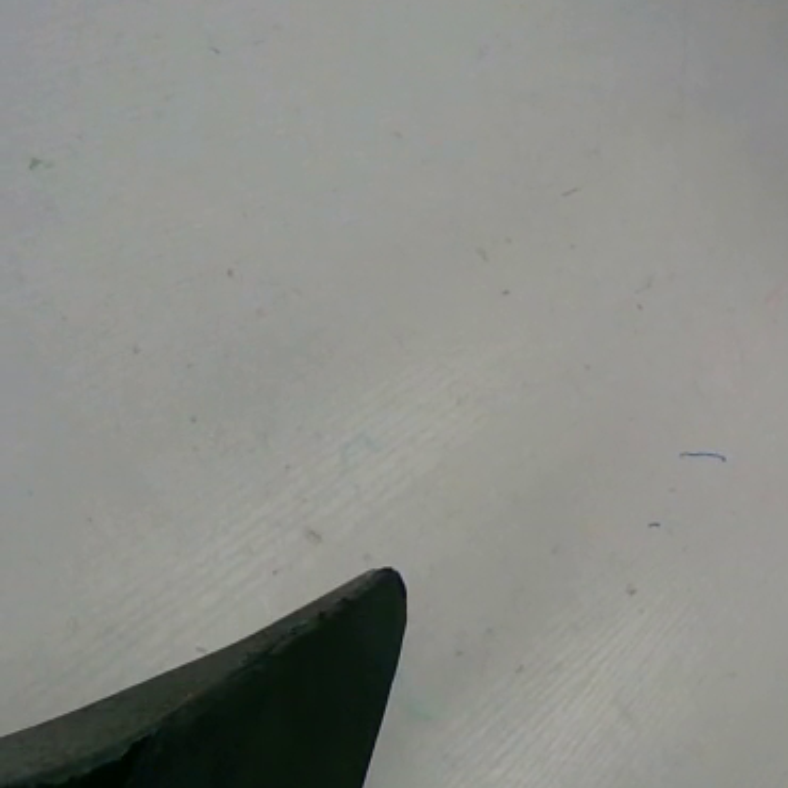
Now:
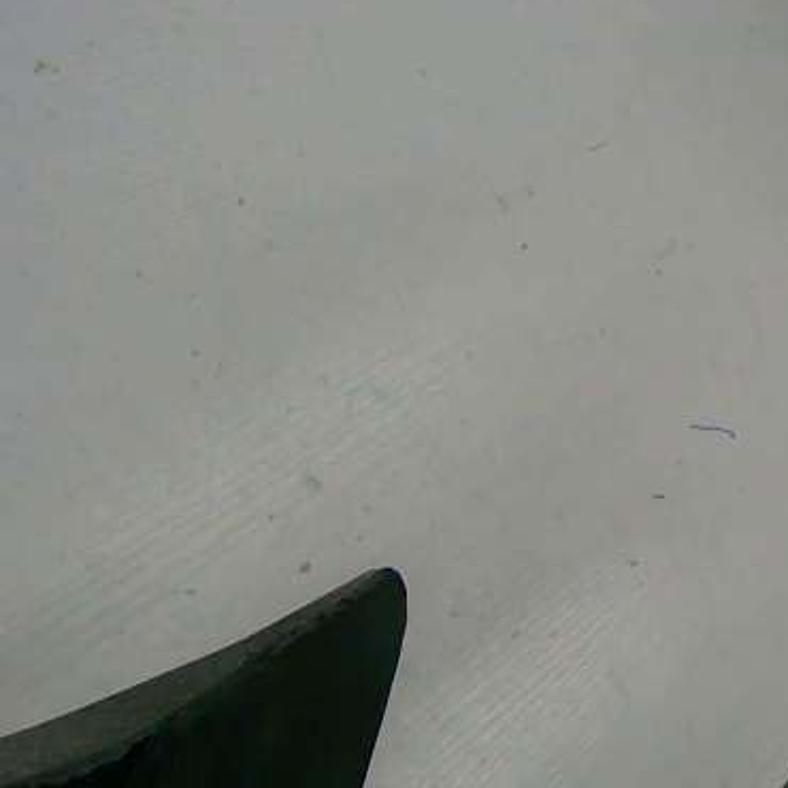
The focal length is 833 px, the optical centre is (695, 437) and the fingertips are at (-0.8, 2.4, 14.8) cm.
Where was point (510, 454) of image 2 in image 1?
[504, 495]
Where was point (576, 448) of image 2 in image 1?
[568, 483]
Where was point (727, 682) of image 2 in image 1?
[735, 701]
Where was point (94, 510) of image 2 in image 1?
[104, 577]
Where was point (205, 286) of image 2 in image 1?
[200, 355]
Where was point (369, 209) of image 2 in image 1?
[353, 270]
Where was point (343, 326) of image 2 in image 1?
[335, 383]
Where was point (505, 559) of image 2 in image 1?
[506, 596]
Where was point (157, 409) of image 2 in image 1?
[159, 476]
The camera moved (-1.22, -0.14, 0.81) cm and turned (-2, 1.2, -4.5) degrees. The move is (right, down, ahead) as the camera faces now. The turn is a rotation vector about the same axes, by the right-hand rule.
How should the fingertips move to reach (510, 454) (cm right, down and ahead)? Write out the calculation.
Same point in image 1: (504, 495)
Lens distortion: small
With the camera's turn undone = (504, 495) rotated by (2, -1.2, 4.5) degrees = (483, 450)
Shift in x = 483 - 510 = -27 px
Pixels from centre = 483 - 695 = -212 px
Depth = (focal length * move right - pixels from centre * move ahead) / shift = (833 * (-1.22) - (-212) * 0.81) / (-27) = (-1016.26 - (-171.72)) / (-27) = -844.54 / (-27) = 31.3 cm
Right of the camera = (x - centre x) * depth / focal length = (510 - 695) * 31.3 / 833 = -7.0 cm
Down from the camera = (y - centre y) * depth / focal length = (454 - 437) * 31.3 / 833 = 0.6 cm
From the fingertips = (right, down, depth) - fingertips = (-7.0, 0.6, 31.3) - (-0.8, 2.4, 14.8) = (-6.2, -1.8, 16.5) cm
Would the fingertips close on that exact spot? no
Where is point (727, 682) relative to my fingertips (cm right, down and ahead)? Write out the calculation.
Same point in image 1: (735, 701)
Lens distortion: small
With the camera's turn undone = (735, 701) rotated by (2, -1.2, 4.5) degrees = (698, 671)
Shift in x = 698 - 727 = -29 px
Pixels from centre = 698 - 695 = 3 px
Depth = (focal length * move right - pixels from centre * move ahead) / shift = (833 * (-1.22) - 3 * 0.81) / (-29) = (-1016.26 - 2.43) / (-29) = -1018.69 / (-29) = 35.1 cm
Right of the camera = (x - centre x) * depth / focal length = (727 - 695) * 35.1 / 833 = 1.3 cm
Down from the camera = (y - centre y) * depth / focal length = (682 - 437) * 35.1 / 833 = 10.3 cm
From the fingertips = (right, down, depth) - fingertips = (1.3, 10.3, 35.1) - (-0.8, 2.4, 14.8) = (2.1, 7.9, 20.3) cm
Would the fingertips close on that exact spot? no
